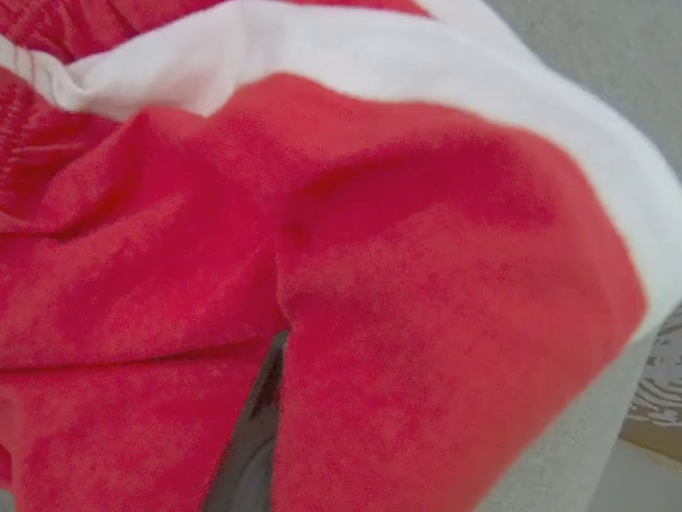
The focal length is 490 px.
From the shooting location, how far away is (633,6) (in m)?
0.28

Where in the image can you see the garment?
(155, 253)

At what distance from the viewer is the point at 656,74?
288 mm

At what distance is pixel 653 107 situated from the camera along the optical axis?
0.28 metres

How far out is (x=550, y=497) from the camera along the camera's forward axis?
0.28 meters
